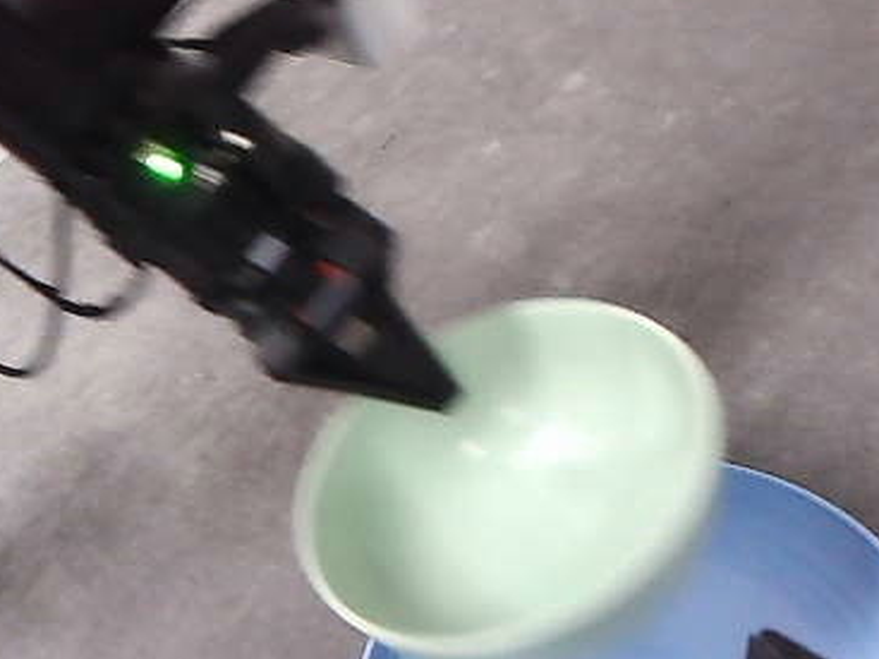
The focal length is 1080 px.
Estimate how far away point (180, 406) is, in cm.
58.8
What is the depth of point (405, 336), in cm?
35.1
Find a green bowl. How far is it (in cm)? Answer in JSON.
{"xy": [480, 533], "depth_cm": 38.1}
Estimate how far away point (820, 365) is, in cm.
46.1
